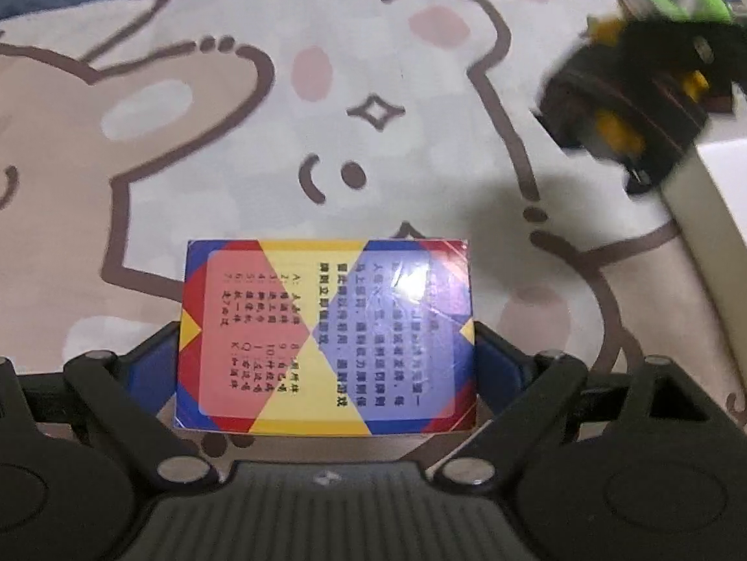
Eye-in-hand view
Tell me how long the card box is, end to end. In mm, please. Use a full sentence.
The estimated length of the card box is 82 mm.
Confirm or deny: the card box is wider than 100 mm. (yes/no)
no
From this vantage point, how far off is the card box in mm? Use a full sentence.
Along the camera's viewing axis, the card box is 129 mm out.
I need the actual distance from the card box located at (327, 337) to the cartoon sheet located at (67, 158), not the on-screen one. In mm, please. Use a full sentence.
The Euclidean distance from the card box to the cartoon sheet measures 240 mm.
